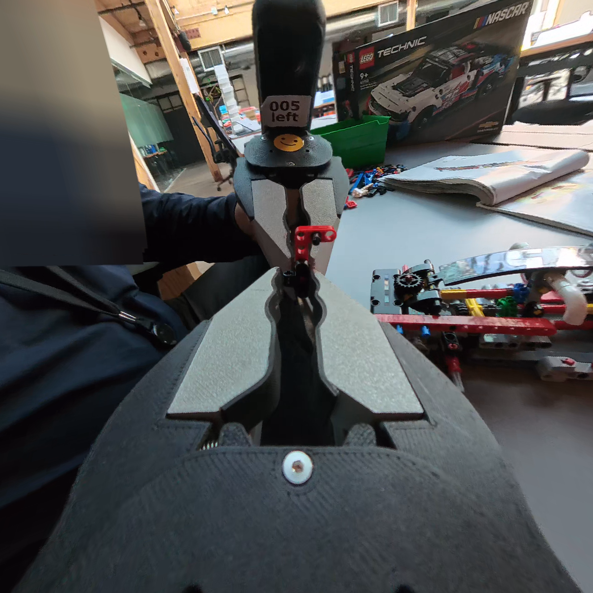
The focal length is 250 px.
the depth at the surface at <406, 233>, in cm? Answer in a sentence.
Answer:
The surface at <406, 233> has a depth from the camera of 35.7 cm.
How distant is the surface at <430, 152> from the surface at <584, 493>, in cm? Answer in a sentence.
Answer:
A string stretched from the surface at <584, 493> to the surface at <430, 152> would measure 77.5 cm.
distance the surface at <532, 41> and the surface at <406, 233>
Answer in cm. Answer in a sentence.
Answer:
Between the surface at <532, 41> and the surface at <406, 233>, the distance is 590.6 cm.
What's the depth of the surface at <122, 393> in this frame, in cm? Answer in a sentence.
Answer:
The camera sees the surface at <122, 393> at a depth of 22.6 cm.
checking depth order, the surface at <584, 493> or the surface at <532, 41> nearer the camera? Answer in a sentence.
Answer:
Between the surface at <584, 493> and the surface at <532, 41>, the one more in the foreground is the surface at <584, 493>.
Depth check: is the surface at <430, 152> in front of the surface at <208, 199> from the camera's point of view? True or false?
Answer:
False
